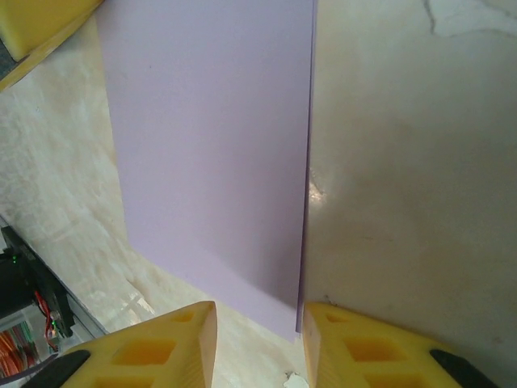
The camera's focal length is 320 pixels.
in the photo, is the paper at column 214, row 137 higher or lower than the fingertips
higher
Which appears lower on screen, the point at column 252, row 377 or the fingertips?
the point at column 252, row 377
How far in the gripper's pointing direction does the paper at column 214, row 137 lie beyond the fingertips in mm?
29 mm
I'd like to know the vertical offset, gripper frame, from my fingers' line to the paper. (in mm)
46 mm up
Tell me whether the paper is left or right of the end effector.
left
